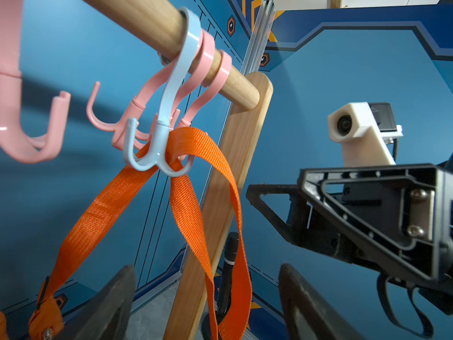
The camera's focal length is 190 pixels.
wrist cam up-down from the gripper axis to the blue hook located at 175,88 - 75 mm up
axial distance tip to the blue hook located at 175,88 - 69 mm
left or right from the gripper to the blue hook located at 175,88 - Left
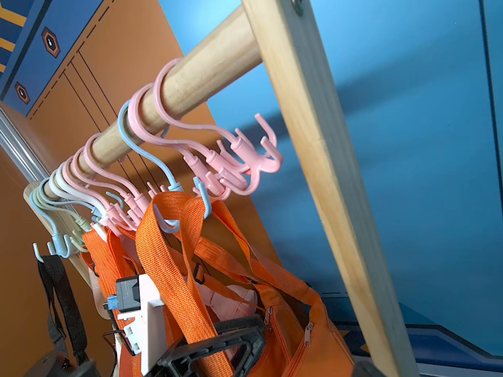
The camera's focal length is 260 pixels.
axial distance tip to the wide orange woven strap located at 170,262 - 140 mm
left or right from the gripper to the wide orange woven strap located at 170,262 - Left
